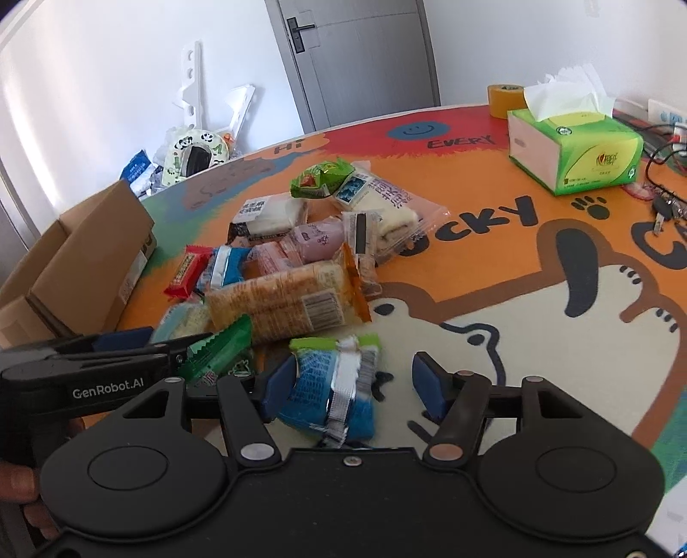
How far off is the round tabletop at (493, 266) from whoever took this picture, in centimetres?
20.5

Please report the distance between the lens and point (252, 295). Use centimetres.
17.9

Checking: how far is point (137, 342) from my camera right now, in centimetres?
18.7

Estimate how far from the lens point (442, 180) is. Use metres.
0.305

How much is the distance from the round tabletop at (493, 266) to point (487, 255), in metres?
0.013

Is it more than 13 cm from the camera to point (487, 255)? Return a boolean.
true

